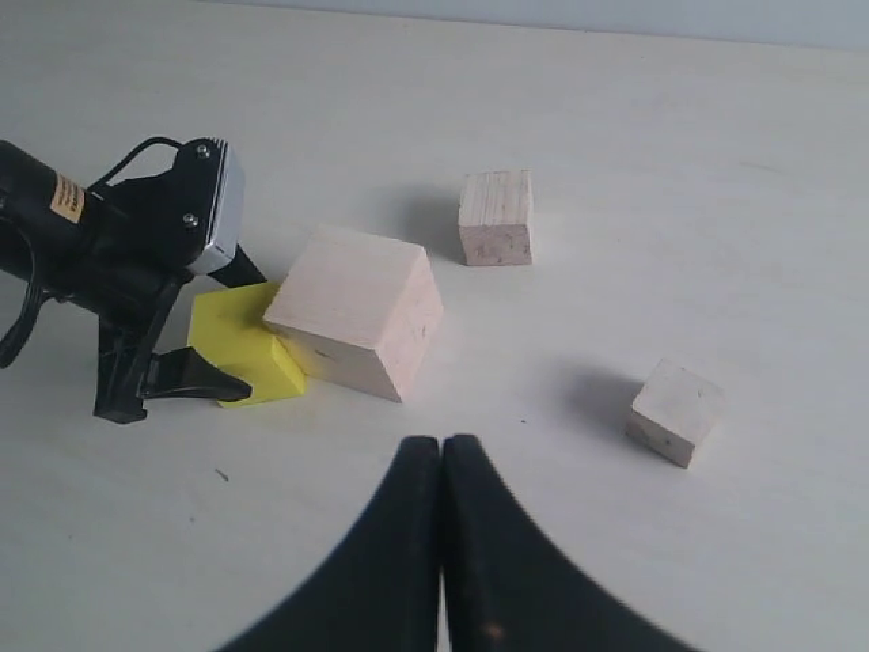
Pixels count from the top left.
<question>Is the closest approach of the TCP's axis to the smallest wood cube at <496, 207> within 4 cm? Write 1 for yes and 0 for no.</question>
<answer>0</answer>
